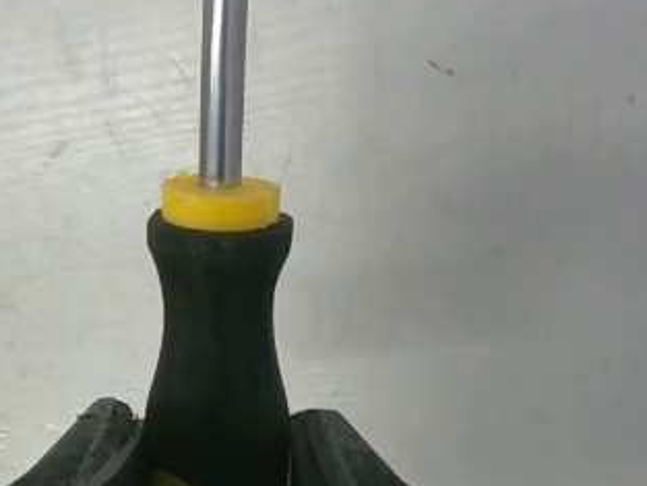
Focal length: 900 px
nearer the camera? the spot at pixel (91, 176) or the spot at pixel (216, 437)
The spot at pixel (216, 437)
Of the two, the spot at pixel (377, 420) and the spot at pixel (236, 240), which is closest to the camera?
The spot at pixel (236, 240)
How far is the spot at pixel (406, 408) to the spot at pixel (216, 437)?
137mm
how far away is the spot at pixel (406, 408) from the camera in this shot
252mm
